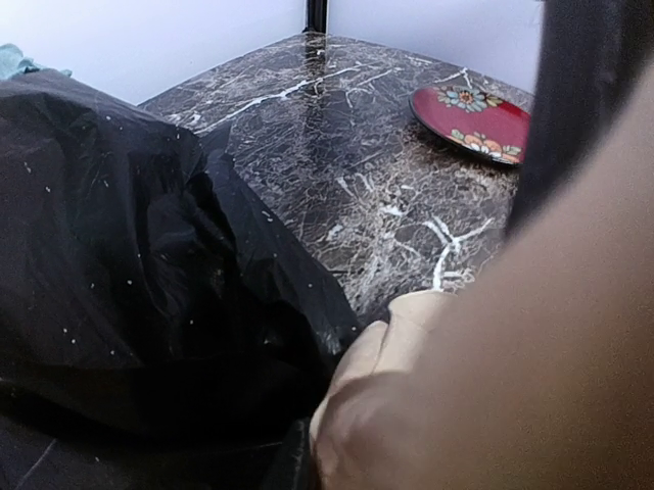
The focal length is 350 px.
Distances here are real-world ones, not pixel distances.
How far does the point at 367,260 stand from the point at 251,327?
0.097 meters

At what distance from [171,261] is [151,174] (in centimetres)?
5.1

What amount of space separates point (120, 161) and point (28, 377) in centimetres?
9.8

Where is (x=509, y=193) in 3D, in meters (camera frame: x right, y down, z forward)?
(0.159, -0.044, 0.260)

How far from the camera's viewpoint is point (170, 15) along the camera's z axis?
14.17 inches

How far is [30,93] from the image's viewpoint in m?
0.116

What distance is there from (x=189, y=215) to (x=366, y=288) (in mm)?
103

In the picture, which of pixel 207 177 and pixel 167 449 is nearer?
pixel 167 449

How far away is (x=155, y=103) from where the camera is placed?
35.8 centimetres

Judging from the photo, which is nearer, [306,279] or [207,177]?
[306,279]

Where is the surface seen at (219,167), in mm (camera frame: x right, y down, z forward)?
(-50, -40, 170)

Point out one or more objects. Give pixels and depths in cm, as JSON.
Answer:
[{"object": "red flowered plate", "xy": [475, 116], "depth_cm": 33.5}]

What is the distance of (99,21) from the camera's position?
0.284m

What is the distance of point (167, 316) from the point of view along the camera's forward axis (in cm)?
11.8

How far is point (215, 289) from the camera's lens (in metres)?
0.141

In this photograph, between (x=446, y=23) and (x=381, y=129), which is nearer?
(x=381, y=129)

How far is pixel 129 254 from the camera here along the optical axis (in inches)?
4.74

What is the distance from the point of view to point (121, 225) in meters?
0.124
